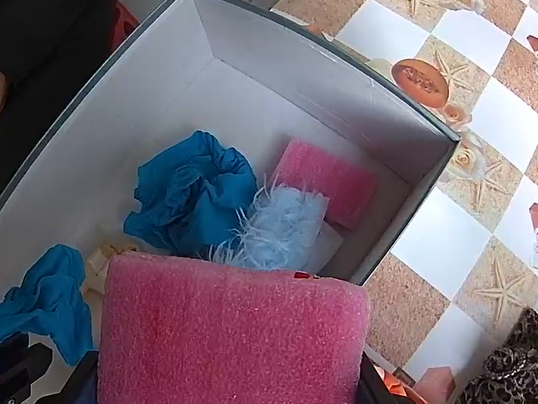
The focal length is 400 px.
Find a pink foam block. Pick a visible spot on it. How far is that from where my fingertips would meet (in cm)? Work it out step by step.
Where the fingertips would meet: pixel (229, 363), depth ≈ 12.9 cm
Pink foam block: pixel (212, 352), depth ≈ 9.9 cm
Ahead = object depth - fingertip depth = 9.9 - 12.9 = -3.0 cm
Right of the fingertips ≈ -0.4 cm
Down from the fingertips ≈ -1.1 cm
Distance = √(ahead² + right² + down²) = √((-3.0)² + (-0.4)² + (-1.1)²) = 3.2 cm
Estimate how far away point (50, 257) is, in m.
0.155
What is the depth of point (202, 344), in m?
0.100
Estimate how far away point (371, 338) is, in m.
0.275
